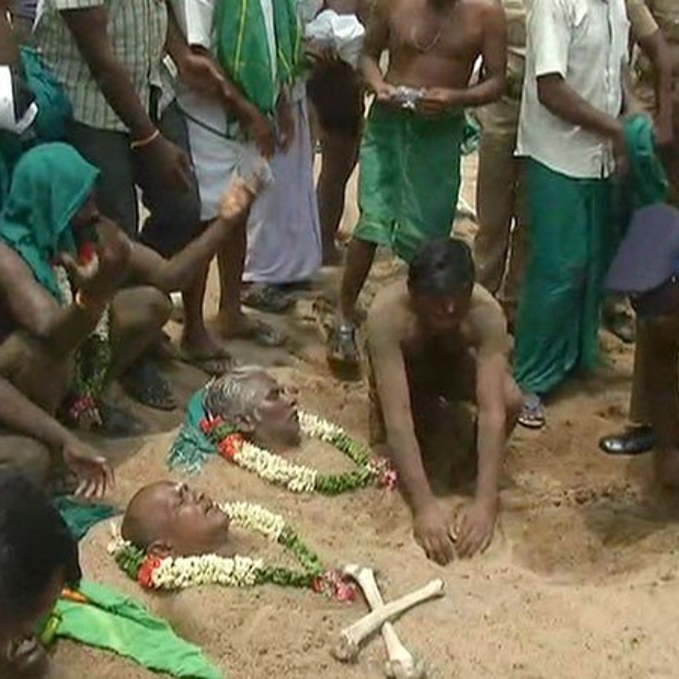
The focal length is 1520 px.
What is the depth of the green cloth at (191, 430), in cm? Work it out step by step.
Endpoints: (207, 385), (176, 470)
Actual size: about 29.7 cm
Size in pixels = sqrt((207 - 176)^2 + (470 - 385)^2) = 90 px
Distance from the camera = focal length * actual size / size in pixels = 1520 * 29.7 / 90 = 501.6 cm
